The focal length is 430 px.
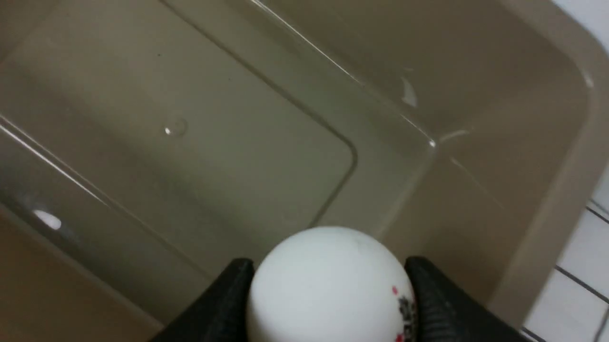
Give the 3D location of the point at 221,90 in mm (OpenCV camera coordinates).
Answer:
(-48, -46, 224)

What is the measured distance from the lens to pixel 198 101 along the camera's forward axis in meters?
0.221

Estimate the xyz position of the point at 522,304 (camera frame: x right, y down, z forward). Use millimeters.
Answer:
(66, 40, 138)

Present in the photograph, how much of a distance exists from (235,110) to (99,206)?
8.0cm

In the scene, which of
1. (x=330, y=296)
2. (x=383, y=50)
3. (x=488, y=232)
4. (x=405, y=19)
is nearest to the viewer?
(x=330, y=296)

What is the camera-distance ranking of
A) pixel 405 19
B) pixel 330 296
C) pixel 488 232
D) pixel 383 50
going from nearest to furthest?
pixel 330 296 → pixel 488 232 → pixel 405 19 → pixel 383 50

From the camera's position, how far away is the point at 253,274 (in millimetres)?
115

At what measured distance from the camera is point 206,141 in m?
0.218

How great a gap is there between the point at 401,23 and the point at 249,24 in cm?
8.5

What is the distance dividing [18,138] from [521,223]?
0.725 ft

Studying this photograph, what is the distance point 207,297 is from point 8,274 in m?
0.120

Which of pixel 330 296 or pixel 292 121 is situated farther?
pixel 292 121

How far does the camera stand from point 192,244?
209 millimetres

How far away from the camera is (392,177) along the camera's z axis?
0.231 metres

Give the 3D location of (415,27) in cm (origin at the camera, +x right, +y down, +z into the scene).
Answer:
(4.4, -6.6, 18.9)

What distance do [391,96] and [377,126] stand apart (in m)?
0.018

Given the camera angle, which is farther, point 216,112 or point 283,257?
point 216,112

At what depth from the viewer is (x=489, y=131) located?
0.207 metres

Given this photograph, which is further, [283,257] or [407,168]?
[407,168]

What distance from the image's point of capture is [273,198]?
21.9 centimetres

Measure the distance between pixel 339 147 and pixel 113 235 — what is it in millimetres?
119

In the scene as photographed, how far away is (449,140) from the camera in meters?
0.230

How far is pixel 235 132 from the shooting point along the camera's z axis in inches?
8.72
